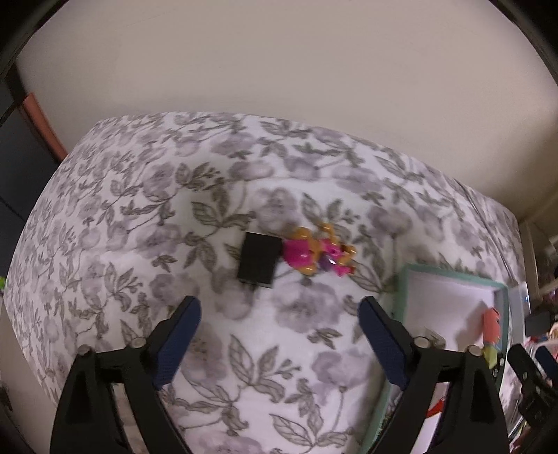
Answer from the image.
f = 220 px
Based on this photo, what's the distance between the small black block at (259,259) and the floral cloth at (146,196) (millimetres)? Best guess: 225 millimeters.
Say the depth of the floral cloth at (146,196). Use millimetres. 294 millimeters from the camera.
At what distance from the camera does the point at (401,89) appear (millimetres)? I'd estimate 242 millimeters.
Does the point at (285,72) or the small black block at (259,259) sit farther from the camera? The point at (285,72) is the more distant one.
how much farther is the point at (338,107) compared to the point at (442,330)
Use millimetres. That's about 118 millimeters.
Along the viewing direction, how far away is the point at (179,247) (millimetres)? 256 millimeters from the camera.
